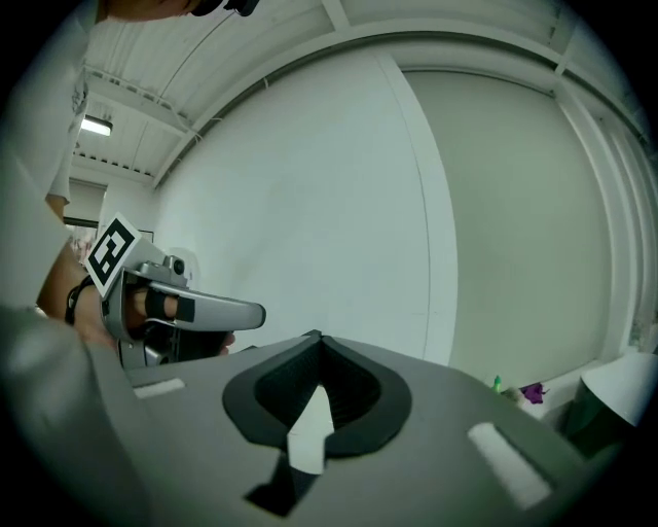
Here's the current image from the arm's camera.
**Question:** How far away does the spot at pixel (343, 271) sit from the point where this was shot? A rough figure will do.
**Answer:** I'd say 56 cm.

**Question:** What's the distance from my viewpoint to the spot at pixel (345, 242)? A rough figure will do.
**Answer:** Somewhere near 56 cm.

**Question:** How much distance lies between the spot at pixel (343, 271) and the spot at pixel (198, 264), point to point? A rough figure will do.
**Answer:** I get 115 cm.

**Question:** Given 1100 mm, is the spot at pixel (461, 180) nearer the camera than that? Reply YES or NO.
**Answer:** YES

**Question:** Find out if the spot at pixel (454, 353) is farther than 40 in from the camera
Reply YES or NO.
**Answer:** NO

